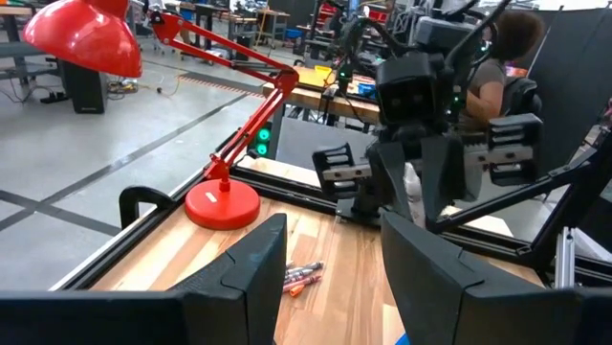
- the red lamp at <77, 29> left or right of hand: left
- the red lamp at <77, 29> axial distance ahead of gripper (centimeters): 29
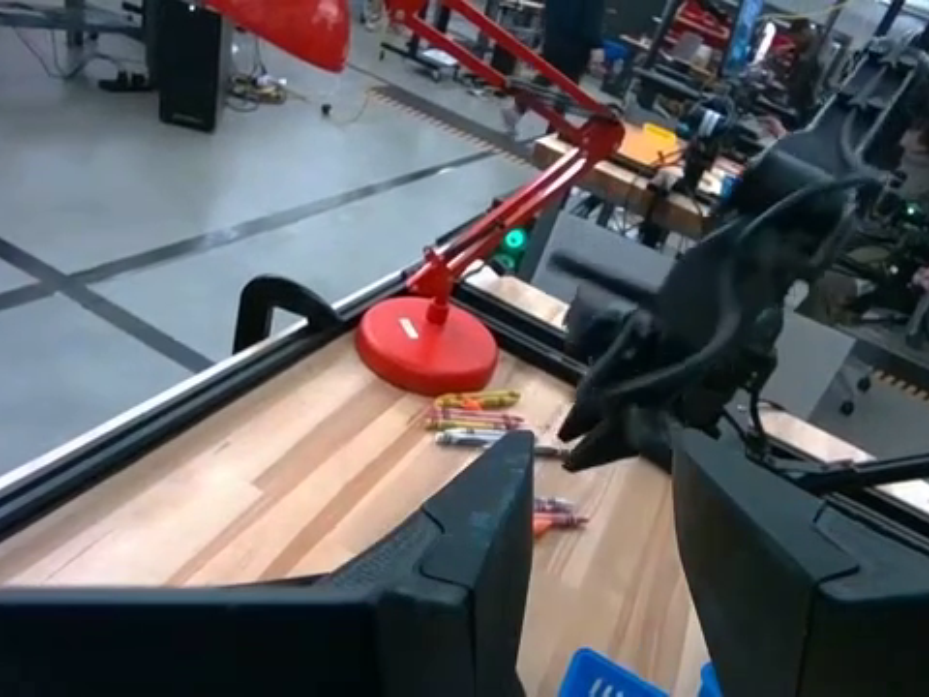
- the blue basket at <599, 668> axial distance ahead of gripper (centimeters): 19
